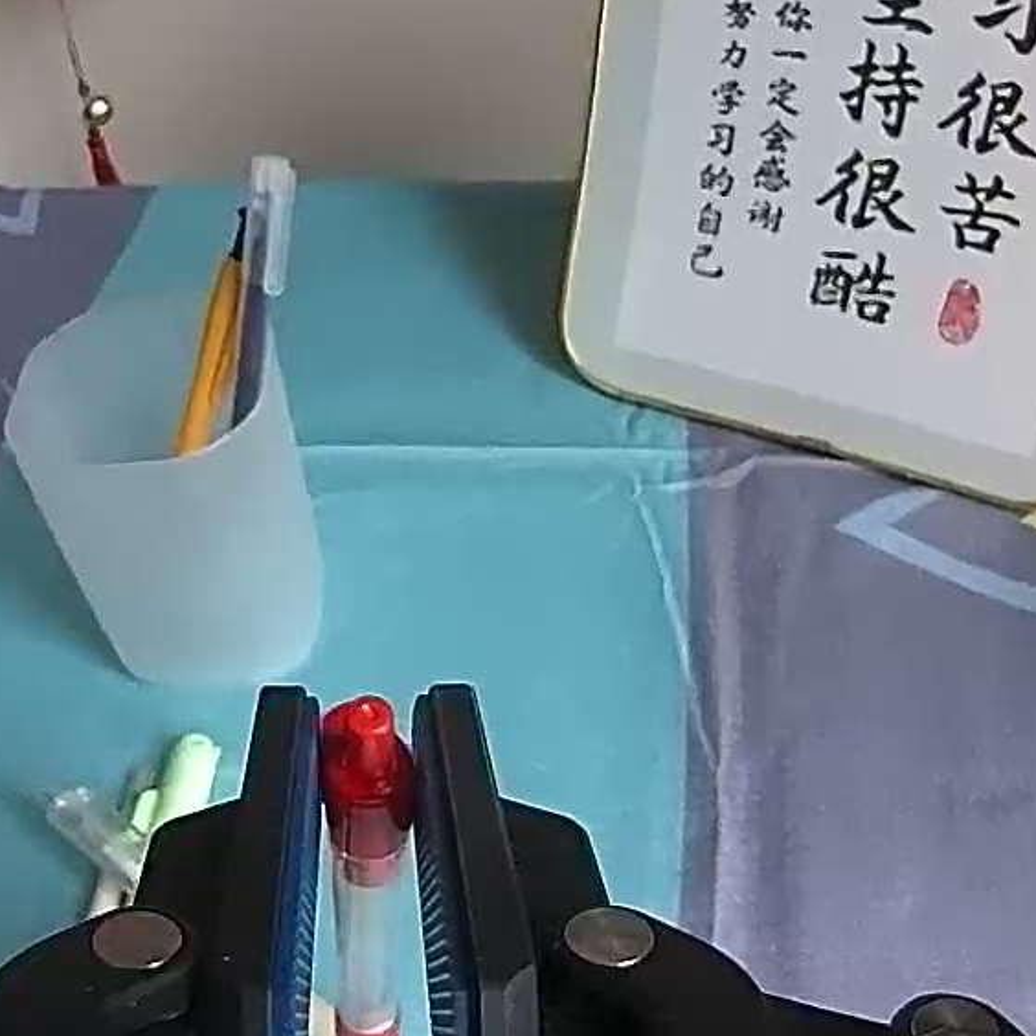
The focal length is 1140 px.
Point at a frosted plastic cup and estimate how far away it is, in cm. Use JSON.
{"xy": [190, 561], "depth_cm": 28.8}
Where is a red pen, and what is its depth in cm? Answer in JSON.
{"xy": [364, 766], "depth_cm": 11.6}
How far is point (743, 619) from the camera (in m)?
0.316
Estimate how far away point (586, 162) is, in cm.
37.6
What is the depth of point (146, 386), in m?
0.321
